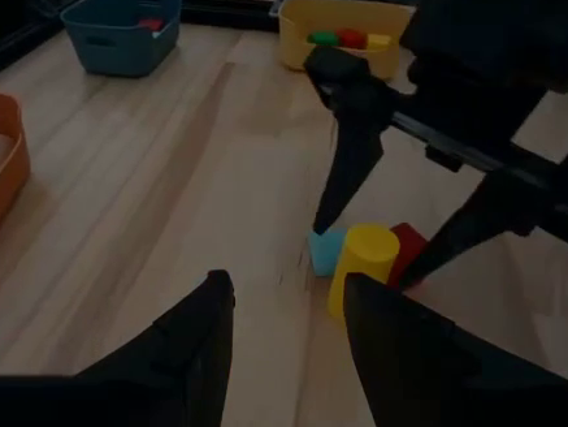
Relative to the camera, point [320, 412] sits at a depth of 21.4 cm.
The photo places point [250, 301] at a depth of 26.0 cm.
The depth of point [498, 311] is 27.0 cm.
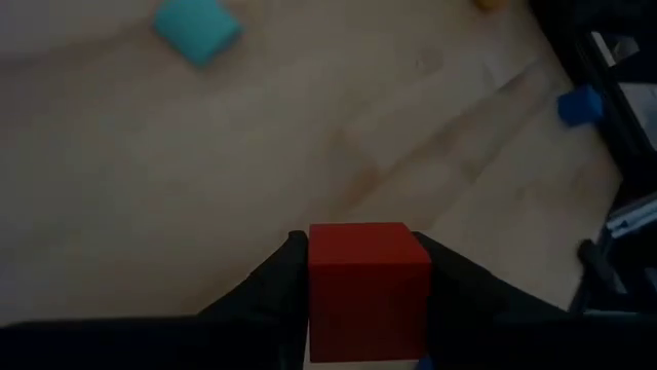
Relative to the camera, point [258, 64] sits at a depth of 18.9 cm.
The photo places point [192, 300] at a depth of 14.5 cm.
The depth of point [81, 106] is 14.1 cm.
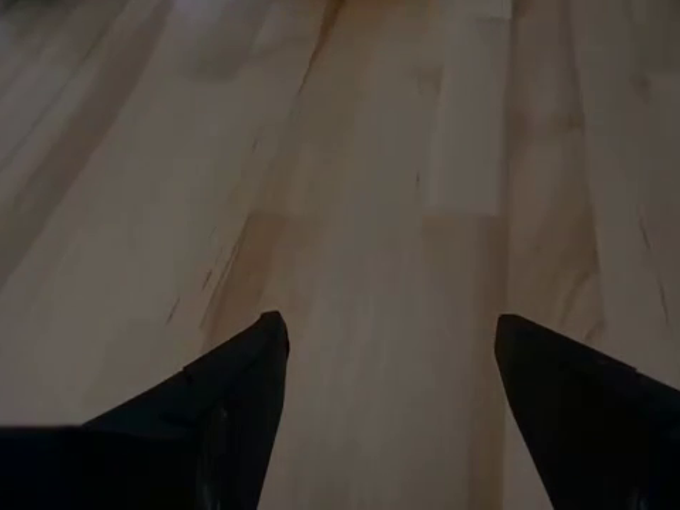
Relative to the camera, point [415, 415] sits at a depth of 19.2 cm.
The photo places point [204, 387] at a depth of 6.9 cm.
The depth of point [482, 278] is 22.5 cm.
